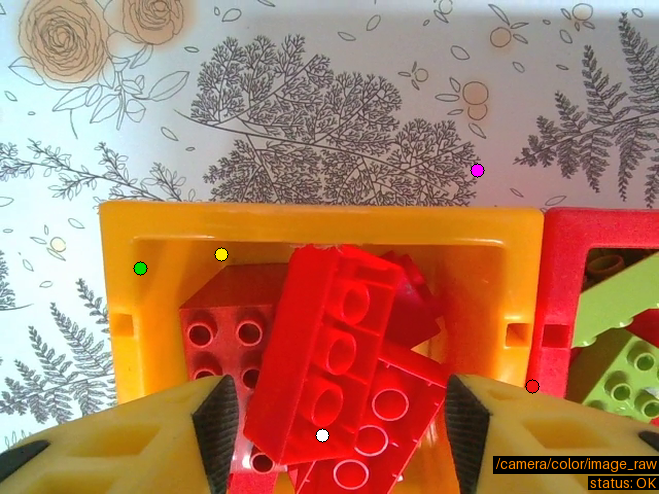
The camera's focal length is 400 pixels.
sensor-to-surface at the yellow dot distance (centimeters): 17.0
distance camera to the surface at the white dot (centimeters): 12.0
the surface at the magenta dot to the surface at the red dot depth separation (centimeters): 6.5
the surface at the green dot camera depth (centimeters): 11.1
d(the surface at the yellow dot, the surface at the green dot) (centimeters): 6.0
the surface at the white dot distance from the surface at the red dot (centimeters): 6.3
